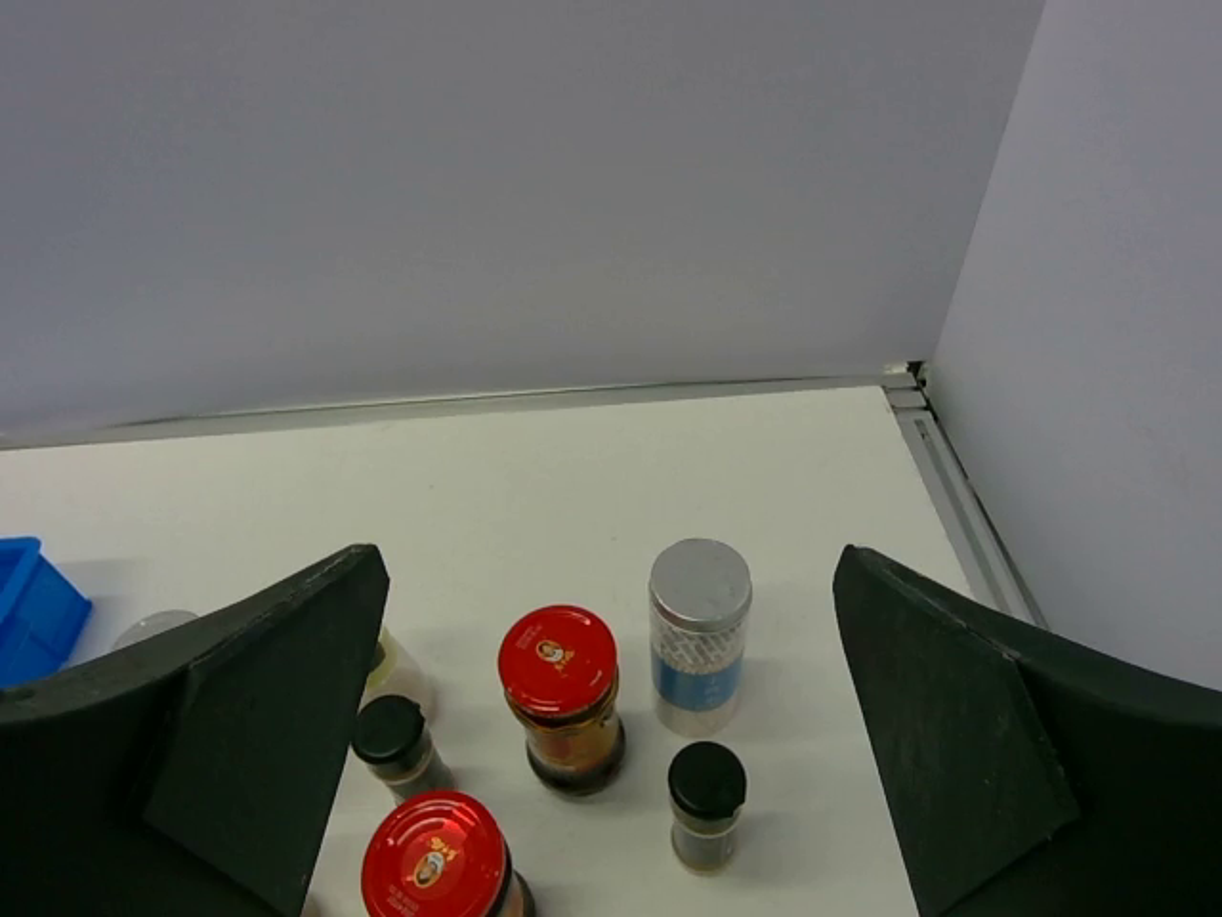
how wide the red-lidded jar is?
2.3 inches
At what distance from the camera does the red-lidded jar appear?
15.6 inches
